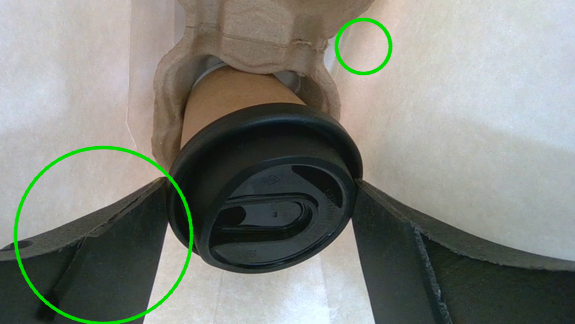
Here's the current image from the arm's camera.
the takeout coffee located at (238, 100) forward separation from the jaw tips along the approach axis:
1 in
